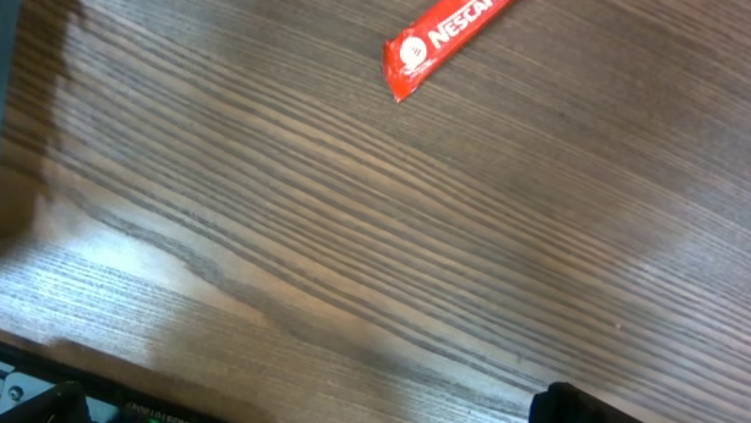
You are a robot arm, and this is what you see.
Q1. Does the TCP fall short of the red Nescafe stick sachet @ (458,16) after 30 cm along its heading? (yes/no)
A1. no

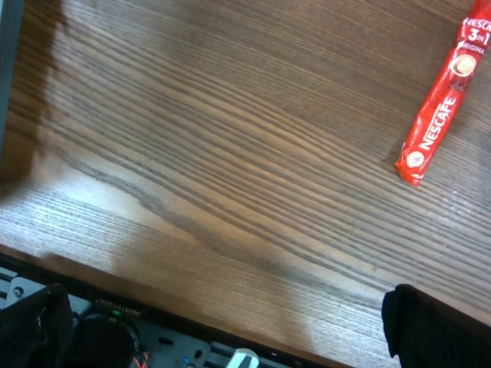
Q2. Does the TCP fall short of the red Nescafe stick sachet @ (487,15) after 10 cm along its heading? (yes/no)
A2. yes

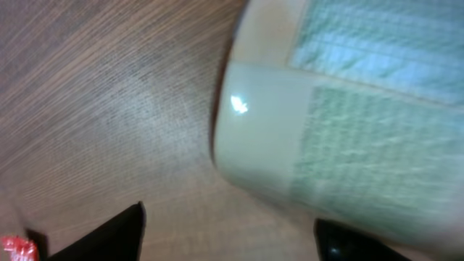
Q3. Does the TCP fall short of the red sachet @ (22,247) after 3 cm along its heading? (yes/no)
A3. yes

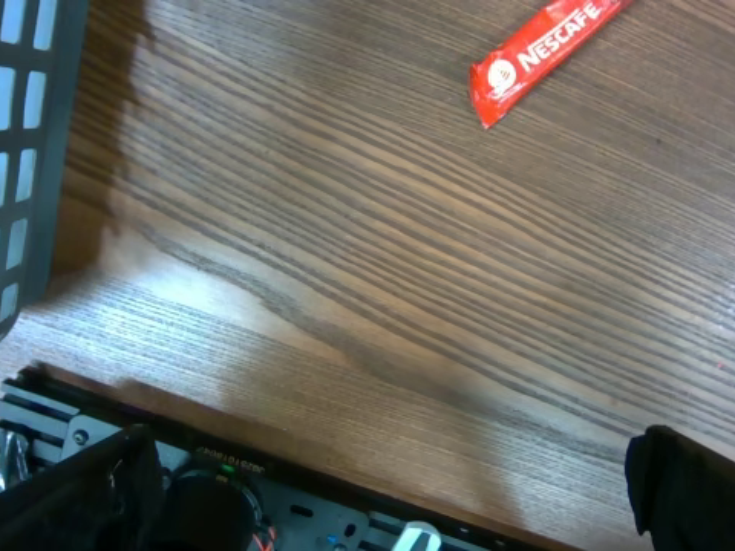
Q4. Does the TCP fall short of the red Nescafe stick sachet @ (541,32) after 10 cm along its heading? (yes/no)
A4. yes

